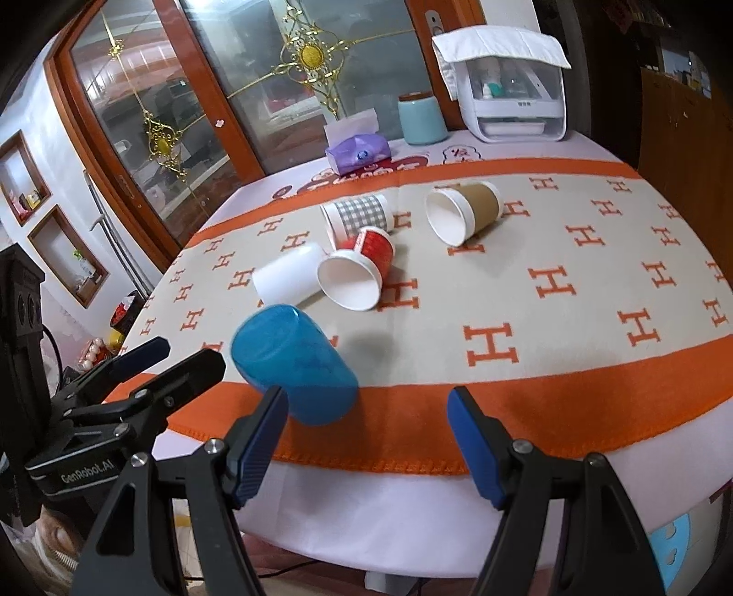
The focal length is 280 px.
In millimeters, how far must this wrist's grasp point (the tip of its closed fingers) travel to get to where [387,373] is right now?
119

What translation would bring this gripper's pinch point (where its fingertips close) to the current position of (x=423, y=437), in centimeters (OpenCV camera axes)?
(4.2, 5.8, 7.1)

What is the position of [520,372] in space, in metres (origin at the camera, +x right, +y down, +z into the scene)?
(0.128, 0.047, 0.207)

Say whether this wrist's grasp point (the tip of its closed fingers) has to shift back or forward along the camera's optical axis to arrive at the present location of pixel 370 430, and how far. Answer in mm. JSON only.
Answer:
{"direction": "forward", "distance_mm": 88}

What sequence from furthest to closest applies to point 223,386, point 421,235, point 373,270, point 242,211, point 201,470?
1. point 242,211
2. point 421,235
3. point 223,386
4. point 373,270
5. point 201,470

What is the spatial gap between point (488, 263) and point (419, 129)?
47.1 cm

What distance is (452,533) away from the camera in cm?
14.6

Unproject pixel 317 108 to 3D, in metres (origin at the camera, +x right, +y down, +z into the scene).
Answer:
(-0.149, -0.614, 0.656)

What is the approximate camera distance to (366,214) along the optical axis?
0.338 metres

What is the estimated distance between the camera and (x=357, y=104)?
64.4 centimetres

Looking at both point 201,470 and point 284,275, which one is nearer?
point 201,470

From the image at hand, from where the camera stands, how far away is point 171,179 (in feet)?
3.401

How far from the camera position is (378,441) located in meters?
0.209

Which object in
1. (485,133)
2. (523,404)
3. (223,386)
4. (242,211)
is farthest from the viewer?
(242,211)

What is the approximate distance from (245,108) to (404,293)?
82.7cm

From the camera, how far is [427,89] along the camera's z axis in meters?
0.582

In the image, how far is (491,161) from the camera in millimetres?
451

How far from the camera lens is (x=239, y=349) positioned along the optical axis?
178 millimetres

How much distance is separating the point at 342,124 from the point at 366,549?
68.7cm

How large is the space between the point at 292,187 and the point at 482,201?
52.1 centimetres

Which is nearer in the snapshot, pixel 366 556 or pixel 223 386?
pixel 366 556

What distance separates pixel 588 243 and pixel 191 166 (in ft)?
4.227

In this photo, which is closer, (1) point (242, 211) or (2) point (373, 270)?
(2) point (373, 270)

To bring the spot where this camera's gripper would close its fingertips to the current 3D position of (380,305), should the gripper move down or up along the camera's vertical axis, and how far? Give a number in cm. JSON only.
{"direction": "up", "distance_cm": 4.8}

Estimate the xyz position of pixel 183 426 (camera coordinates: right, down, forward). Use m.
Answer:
(-0.226, 0.136, 0.270)

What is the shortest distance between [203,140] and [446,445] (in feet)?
3.783

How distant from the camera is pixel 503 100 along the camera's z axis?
1.352 ft
